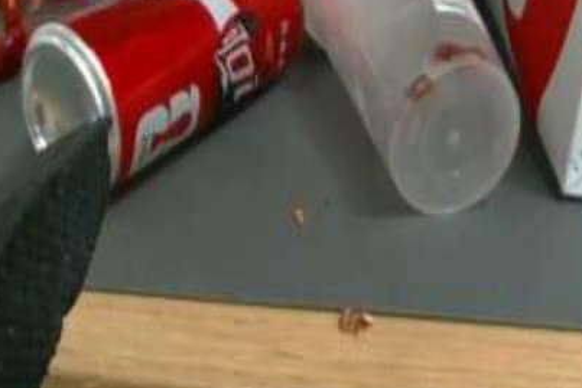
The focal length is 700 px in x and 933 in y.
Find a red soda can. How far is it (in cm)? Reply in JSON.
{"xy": [162, 61], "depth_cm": 29.3}
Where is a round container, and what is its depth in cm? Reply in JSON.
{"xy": [393, 18], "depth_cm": 30.2}
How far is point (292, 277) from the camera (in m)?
0.26
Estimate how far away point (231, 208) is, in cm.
29.4
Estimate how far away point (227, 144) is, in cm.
33.1
